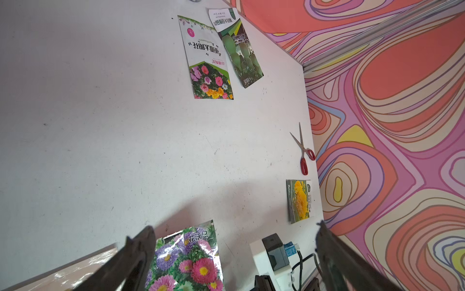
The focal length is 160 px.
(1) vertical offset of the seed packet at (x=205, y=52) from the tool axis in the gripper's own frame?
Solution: 9.4 centimetres up.
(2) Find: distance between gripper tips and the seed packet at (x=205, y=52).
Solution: Approx. 33.3 centimetres.
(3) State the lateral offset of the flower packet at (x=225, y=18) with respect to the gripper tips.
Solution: 1.9 centimetres to the left.
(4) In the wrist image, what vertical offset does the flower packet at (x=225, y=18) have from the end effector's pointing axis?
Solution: 16.1 centimetres up.
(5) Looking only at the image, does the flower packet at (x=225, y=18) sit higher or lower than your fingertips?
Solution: Higher.
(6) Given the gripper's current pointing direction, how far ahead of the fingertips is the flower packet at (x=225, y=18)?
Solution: Approx. 41.2 centimetres.
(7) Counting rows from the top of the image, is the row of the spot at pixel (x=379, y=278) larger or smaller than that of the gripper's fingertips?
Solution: Larger.
